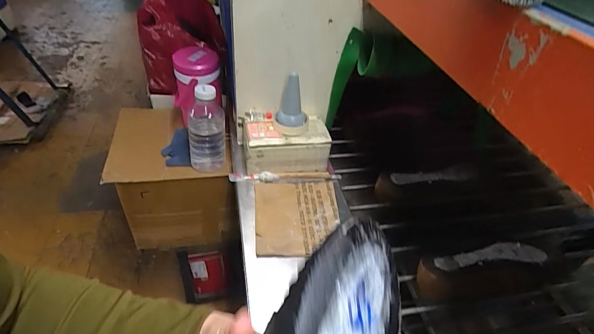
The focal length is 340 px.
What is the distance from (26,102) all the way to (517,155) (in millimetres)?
2841

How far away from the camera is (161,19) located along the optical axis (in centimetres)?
108.3

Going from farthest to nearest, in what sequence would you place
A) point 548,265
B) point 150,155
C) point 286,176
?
point 150,155 → point 286,176 → point 548,265

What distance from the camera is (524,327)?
813 millimetres

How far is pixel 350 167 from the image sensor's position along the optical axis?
93.7 cm

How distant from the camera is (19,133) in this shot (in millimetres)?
2097

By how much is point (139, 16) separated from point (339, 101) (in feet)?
2.351

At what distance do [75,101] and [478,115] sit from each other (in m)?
2.591

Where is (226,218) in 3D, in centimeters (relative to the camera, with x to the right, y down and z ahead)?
(-22.3, 16.4, 107.9)

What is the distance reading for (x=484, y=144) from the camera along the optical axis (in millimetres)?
1165

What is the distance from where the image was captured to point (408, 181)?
0.837 metres

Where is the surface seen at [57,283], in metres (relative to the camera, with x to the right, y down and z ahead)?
(-0.222, 0.108, 0.317)

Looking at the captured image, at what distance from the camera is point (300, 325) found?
0.665 ft

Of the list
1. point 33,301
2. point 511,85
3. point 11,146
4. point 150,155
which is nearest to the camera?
point 33,301

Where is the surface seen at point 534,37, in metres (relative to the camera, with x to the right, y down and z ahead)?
(0.221, -0.120, 0.318)

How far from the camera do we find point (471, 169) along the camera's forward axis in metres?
0.845

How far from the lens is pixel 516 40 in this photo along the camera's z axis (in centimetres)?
33.7

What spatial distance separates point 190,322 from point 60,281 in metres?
0.136

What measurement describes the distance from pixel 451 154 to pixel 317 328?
1.110 metres

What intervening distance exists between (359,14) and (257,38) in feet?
0.855

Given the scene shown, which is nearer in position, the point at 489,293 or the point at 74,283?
the point at 74,283

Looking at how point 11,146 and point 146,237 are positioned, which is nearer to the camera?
point 146,237

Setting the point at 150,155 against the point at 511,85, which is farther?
the point at 150,155
